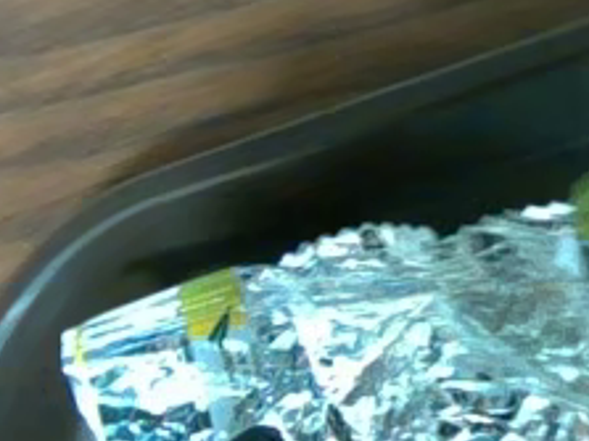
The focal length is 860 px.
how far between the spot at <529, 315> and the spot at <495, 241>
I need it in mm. 13 mm
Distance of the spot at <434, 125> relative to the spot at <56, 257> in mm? 62 mm
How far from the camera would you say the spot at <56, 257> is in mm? 147 mm from the camera.
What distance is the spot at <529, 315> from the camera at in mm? Maybe 93 mm.
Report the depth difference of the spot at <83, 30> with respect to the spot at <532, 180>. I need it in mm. The spot at <83, 30> sits 29 mm further back.
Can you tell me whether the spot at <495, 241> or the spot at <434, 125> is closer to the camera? That would be the spot at <495, 241>.
